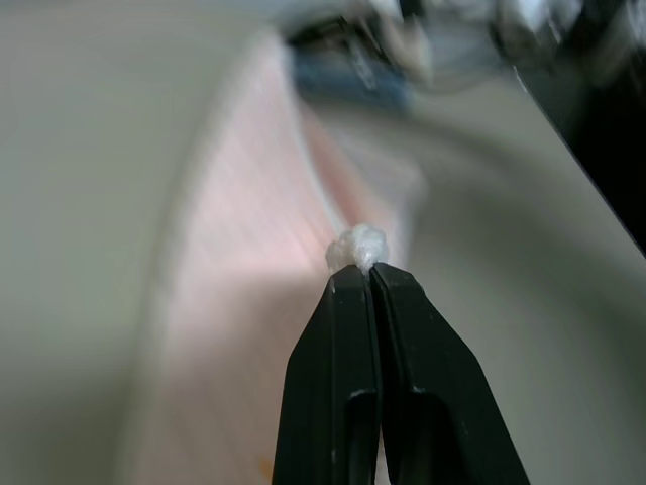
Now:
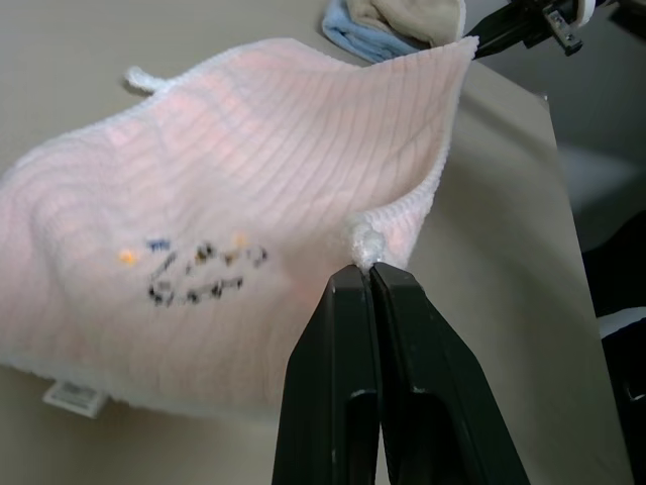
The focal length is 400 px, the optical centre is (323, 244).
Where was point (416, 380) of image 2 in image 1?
on the gripper
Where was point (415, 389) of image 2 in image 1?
on the gripper
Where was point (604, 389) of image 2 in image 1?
out of view
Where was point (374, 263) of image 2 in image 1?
on the gripper
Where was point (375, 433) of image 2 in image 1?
on the gripper
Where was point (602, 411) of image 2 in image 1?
out of view
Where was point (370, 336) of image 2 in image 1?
on the gripper
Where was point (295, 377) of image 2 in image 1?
on the gripper
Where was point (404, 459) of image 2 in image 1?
on the gripper
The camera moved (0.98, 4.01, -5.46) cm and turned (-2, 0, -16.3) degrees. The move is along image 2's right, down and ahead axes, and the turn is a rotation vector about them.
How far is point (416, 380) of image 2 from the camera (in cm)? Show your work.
In image 1: it moves with the camera, so can't triangulate
Estimated depth ≈ 6.0 cm
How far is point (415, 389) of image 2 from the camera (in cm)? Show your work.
In image 1: it moves with the camera, so can't triangulate
Estimated depth ≈ 6.0 cm
